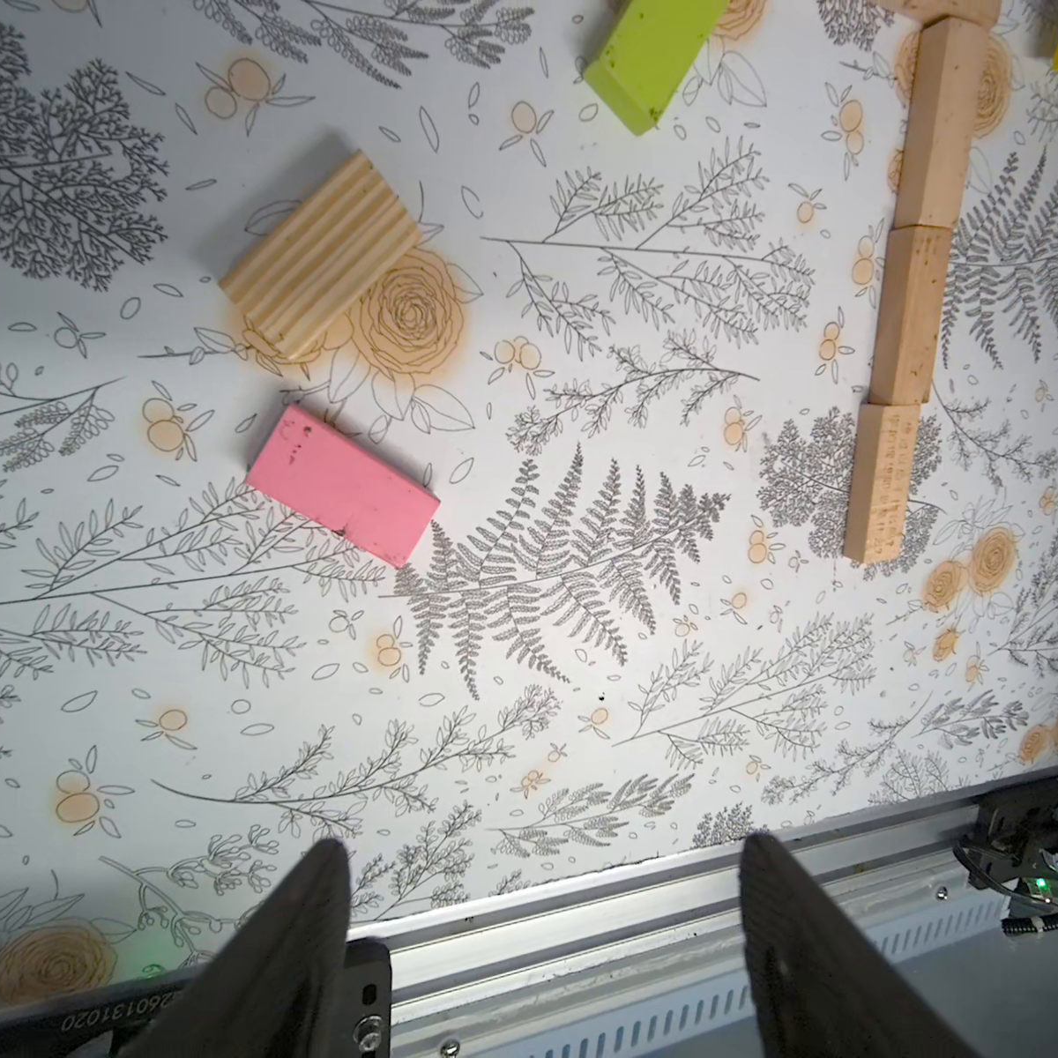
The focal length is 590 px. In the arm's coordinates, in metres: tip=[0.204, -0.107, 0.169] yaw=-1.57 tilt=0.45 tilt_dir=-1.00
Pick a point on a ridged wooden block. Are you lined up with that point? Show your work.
Ridged wooden block: pixel (348, 233)
Going straight down, the gripper lands at: (388, 575)
Offset right in the image ≈ -0.009 m
Offset up in the image ≈ 0.112 m
Image right, in the arm's axes = (cos(yaw), sin(yaw)) = (cos(-1.57), sin(-1.57)) = (0.001, -1.000)
Image up, in the arm's axes = (-sin(yaw), cos(yaw)) = (1.000, 0.001)
Move = offset right · image right + offset up · image up = -0.009 · (0.001, -1.000) + 0.112 · (1.000, 0.001) = (0.112, 0.009) m
New position = tip + move = (0.204, -0.107) + (0.112, 0.009) = (0.316, -0.098) m
Length of the move = √(0.112² + 0.009²) = 0.112 m
Lined up (within 0.02 m)? 0.112 ≥ 0.02, so no
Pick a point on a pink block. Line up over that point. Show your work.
Pink block: pixel (313, 472)
Going straight down, the gripper lands at: (388, 575)
Offset right in the image ≈ -0.025 m
Offset up in the image ≈ 0.042 m
Image right, in the arm's axes = (cos(yaw), sin(yaw)) = (cos(-1.57), sin(-1.57)) = (0.001, -1.000)
Image up, in the arm's axes = (-sin(yaw), cos(yaw)) = (1.000, 0.001)
Move = offset right · image right + offset up · image up = -0.025 · (0.001, -1.000) + 0.042 · (1.000, 0.001) = (0.042, 0.025) m
New position = tip + move = (0.204, -0.107) + (0.042, 0.025) = (0.246, -0.082) m
Length of the move = √(0.042² + 0.025²) = 0.049 m
Lined up already (within 0.02 m)? 0.049 ≥ 0.02, so no
